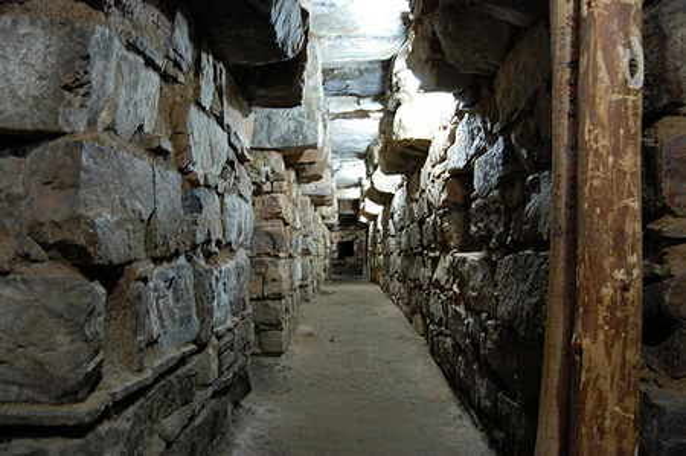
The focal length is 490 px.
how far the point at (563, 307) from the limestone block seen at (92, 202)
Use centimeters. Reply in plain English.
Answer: The point at (563, 307) and the limestone block seen at (92, 202) are 120.3 cm apart.
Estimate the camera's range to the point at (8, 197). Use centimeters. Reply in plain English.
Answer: In this image, the depth of the point at (8, 197) is roughly 116.0 cm.
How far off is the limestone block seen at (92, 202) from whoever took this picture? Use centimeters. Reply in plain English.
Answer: The limestone block seen at (92, 202) has a depth from the camera of 118.0 cm.
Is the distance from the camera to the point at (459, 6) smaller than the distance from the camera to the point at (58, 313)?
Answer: No.
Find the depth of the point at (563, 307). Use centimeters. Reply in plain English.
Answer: From the lens, the point at (563, 307) is about 123.9 cm away.
